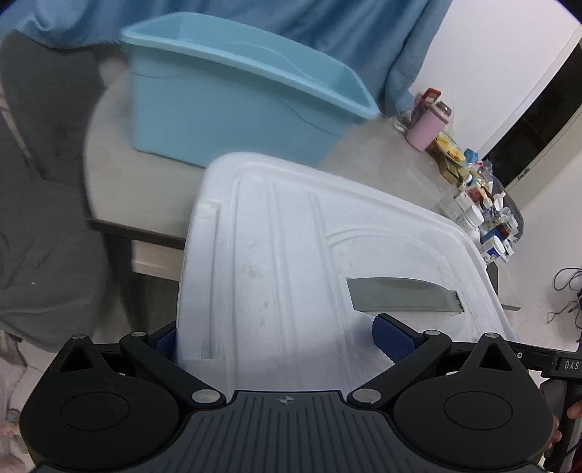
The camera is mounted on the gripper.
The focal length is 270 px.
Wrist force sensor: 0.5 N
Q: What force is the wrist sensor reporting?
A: The wrist sensor is reporting 0.5 N.
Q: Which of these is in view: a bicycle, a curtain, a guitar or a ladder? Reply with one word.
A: Curtain
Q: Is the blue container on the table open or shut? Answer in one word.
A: Open
Q: Measure point [273, 206] to the light blue plastic bin @ [232, 105], straight line. Give it in centimetres.
A: 18.0 cm
Q: Work out how far the light blue plastic bin @ [232, 105] is from the camera's viewpoint. Give it in centimetres.
A: 27.5 cm
Q: Please estimate how far the large white plastic lid @ [291, 262] lies from the pink tumbler @ [426, 129]. Give it in centimetres.
A: 85.0 cm
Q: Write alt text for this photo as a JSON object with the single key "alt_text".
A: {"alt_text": "A black gripper in front of a big white plastic lid, with a table and small items behind it"}
Q: Give me the range from the camera to the large white plastic lid @ [291, 262]. Give it in centimetres.
A: 15.7 cm
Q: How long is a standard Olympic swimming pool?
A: A standard Olympic swimming pool is 50 metres long.
